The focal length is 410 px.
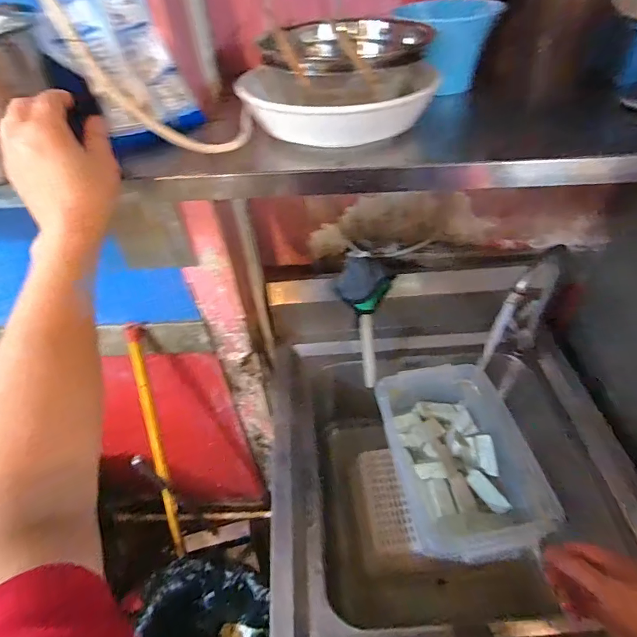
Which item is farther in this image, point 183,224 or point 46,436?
point 183,224

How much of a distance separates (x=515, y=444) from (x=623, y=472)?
0.156 metres

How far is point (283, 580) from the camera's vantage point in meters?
0.568

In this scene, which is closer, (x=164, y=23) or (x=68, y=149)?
(x=68, y=149)

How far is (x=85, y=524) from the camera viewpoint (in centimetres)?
27.1

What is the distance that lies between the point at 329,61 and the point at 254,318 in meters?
0.496

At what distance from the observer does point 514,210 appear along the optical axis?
30.83 inches

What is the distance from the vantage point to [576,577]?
403mm

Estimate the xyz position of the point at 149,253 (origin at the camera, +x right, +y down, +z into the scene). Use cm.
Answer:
(-26.5, -10.2, 63.7)

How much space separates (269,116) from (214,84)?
0.210m

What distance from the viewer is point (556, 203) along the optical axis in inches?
29.18

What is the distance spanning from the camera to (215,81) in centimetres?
55.4

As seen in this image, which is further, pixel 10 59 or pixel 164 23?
pixel 164 23

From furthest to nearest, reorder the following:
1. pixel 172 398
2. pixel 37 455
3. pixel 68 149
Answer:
pixel 172 398 > pixel 68 149 > pixel 37 455

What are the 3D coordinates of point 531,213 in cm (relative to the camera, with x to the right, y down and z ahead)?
(40.5, -19.9, 77.4)

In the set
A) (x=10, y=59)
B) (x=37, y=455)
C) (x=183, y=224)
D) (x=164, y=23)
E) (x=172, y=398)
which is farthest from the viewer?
(x=172, y=398)

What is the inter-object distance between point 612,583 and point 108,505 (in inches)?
47.81

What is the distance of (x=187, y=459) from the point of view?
1233mm

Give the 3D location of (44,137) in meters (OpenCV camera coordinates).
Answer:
(-0.198, -0.131, 0.295)

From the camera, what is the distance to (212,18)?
0.589 meters

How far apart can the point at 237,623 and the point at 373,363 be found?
2.610 ft

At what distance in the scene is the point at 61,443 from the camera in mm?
269

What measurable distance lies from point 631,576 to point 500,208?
608 mm
